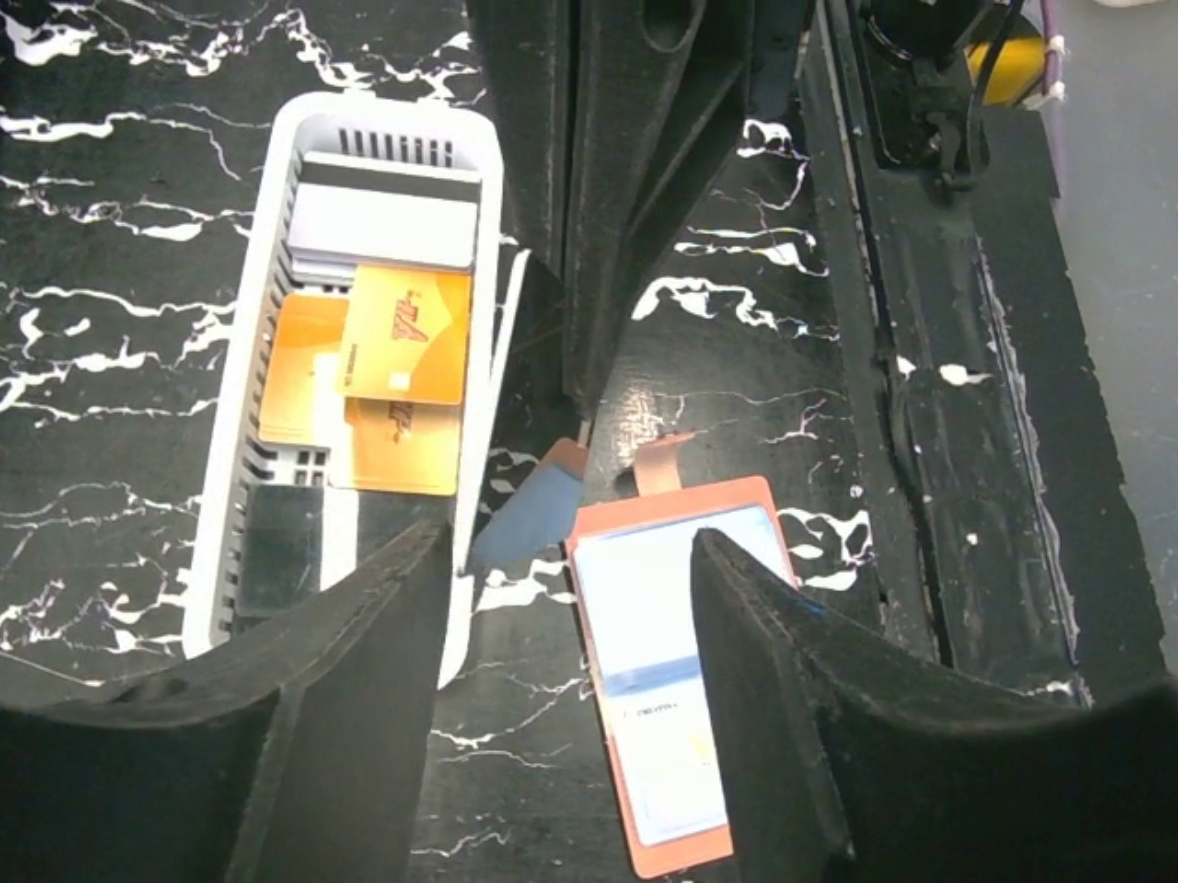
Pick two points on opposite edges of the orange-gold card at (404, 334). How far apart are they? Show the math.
Physical size ≈ 5.3 cm
Edge pixels: (347, 330), (467, 340)
Apparent size = sqrt((467 - 347)^2 + (340 - 330)^2) = 120 px
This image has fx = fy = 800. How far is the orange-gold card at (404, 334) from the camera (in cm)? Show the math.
Depth = focal length * physical size / apparent size = 800 * 5.3 / 120 = 35.3 cm
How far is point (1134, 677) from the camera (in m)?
0.392
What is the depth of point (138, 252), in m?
0.381
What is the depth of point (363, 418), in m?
0.350
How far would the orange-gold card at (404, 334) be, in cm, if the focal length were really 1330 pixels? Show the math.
Depth = focal length * physical size / apparent size = 1330 * 5.3 / 120 = 58.7 cm
